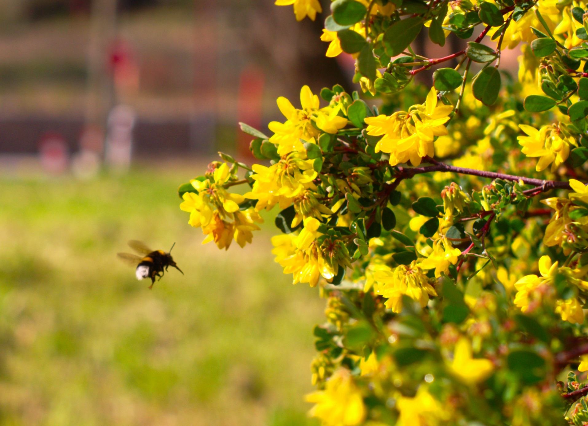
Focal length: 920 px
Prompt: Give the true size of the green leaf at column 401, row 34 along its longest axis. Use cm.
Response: The length of the green leaf at column 401, row 34 is about 1.6 centimeters.

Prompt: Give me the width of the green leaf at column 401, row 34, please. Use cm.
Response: The breadth of the green leaf at column 401, row 34 is about 0.9 centimeters.

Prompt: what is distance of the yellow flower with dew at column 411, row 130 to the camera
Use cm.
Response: The yellow flower with dew at column 411, row 130 appears at a camera distance of 31.4 centimeters.

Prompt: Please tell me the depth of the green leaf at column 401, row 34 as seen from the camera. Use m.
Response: Seen from the camera, the green leaf at column 401, row 34 lies at a depth of 0.304 meters.

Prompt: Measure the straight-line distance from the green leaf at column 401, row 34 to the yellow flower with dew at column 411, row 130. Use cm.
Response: From the green leaf at column 401, row 34 to the yellow flower with dew at column 411, row 130 it is 3.3 centimeters.

